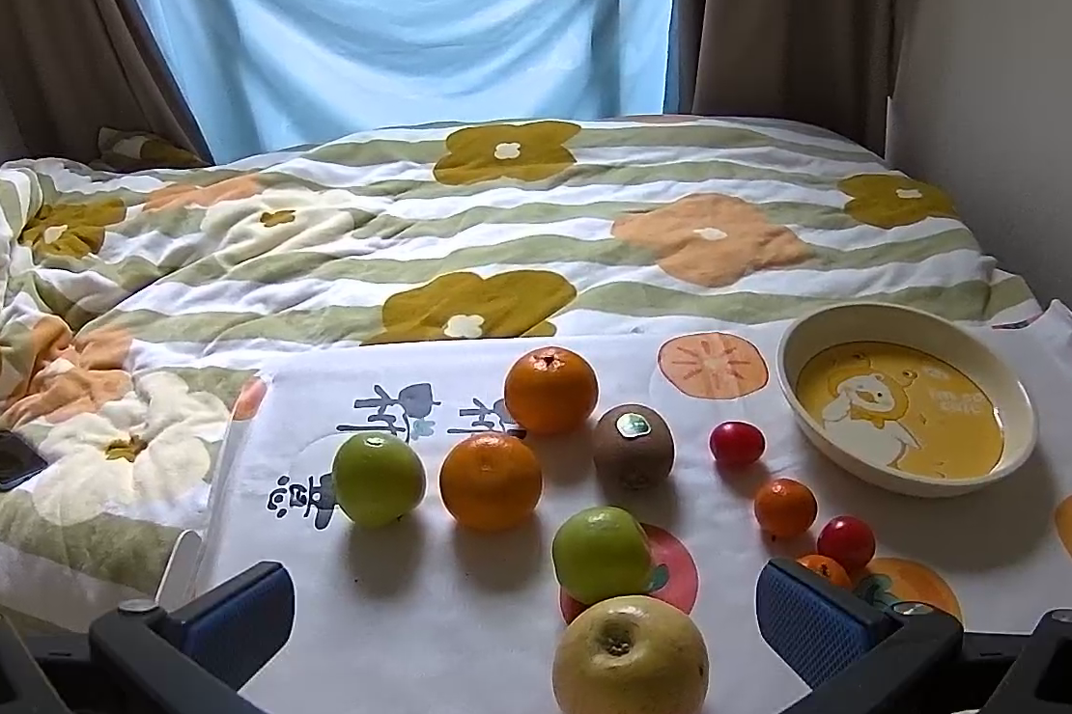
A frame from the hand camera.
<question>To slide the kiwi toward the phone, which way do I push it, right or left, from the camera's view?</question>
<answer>left</answer>
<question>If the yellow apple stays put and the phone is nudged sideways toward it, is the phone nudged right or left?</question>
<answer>right</answer>
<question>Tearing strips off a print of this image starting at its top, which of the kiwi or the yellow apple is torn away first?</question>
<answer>the kiwi</answer>
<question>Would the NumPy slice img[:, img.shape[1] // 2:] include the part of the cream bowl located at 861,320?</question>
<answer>yes</answer>
